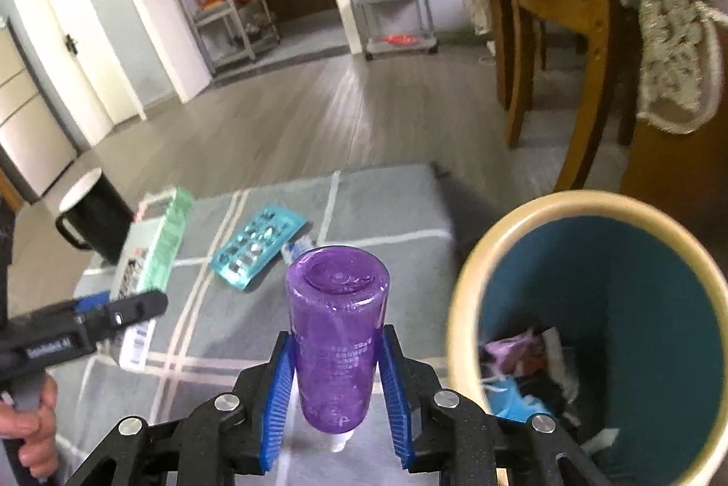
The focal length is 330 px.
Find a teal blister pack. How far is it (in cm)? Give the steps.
Pixel: (258, 247)
Edges: (223, 277), (289, 210)
Apparent size = √((289 - 223)² + (277 - 210)²) = 94 px
Physical size ≈ 9.7 cm
Distance from the camera = focal length · physical size / apparent size = 330 · 9.7 / 94 = 34.1 cm
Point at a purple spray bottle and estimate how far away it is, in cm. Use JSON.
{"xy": [335, 327], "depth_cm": 9.8}
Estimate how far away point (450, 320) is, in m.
0.191
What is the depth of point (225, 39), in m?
2.097
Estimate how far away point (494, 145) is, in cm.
71.5
